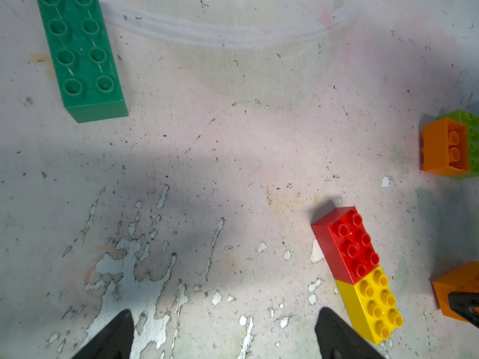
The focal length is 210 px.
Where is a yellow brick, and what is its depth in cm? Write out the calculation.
Position in the image: (368, 298)
Edges: (349, 315), (394, 298)
Size in the image = √((394 − 349)² + (315 − 298)²) = 48 px
Real size ≈ 3.6 cm
Depth = focal length × real size ÷ size in the image = 210 × 3.6 ÷ 48 = 15.8 cm
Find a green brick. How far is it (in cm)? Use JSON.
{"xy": [91, 91], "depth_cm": 12.0}
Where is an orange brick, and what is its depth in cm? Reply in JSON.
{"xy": [444, 136], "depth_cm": 20.2}
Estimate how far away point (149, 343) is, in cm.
13.3
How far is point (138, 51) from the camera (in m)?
0.148
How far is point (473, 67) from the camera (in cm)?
26.2
